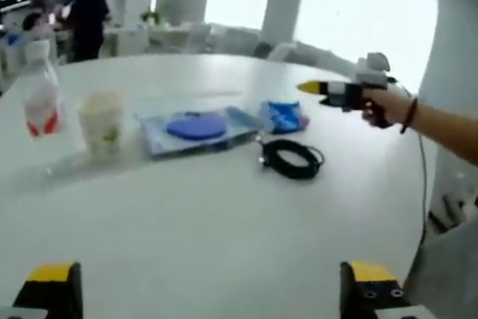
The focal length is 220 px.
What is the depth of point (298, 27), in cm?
229.7
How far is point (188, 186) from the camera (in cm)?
27.6
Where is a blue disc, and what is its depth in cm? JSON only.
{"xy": [197, 127], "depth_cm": 37.7}
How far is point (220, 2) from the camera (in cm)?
334.9
